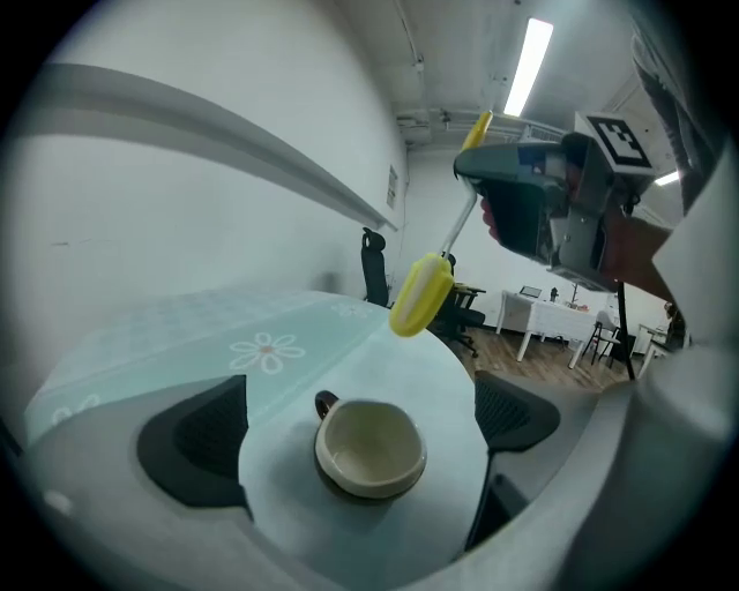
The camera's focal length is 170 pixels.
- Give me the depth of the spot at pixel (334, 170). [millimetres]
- 1084 mm.
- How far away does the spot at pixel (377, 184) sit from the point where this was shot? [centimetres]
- Depth: 181.2 cm.
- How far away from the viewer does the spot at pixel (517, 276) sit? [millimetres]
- Roughly 2444 mm.
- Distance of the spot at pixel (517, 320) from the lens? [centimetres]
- I'd estimate 253.5 cm.
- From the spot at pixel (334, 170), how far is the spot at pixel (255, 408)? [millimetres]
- They're about 1376 mm apart.
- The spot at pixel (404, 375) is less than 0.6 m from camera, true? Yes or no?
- yes
